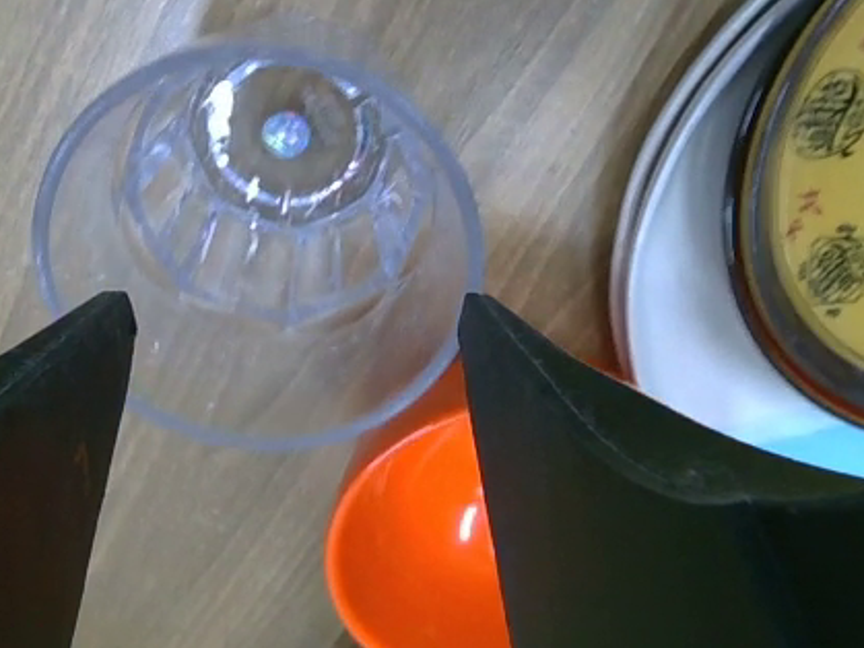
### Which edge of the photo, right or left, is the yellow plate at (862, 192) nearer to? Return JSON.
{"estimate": "right"}

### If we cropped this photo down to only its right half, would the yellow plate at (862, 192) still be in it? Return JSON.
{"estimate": "yes"}

